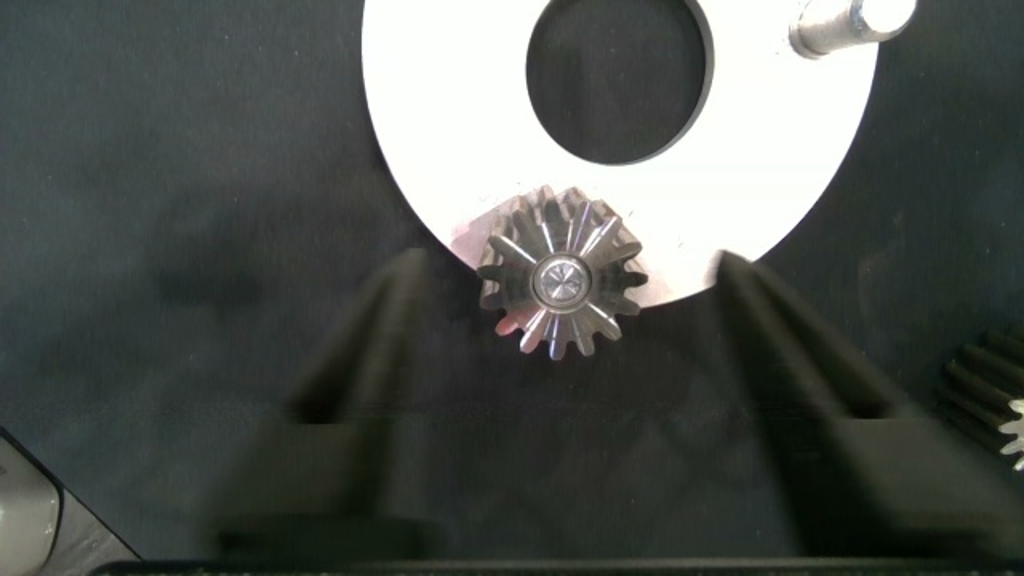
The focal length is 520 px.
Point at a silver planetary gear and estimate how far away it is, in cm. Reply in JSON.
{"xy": [556, 271], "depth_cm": 11.7}
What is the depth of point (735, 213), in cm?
14.8
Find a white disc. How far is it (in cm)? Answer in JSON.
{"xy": [720, 194], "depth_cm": 14.6}
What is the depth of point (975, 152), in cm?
15.1
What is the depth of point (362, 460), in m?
0.072
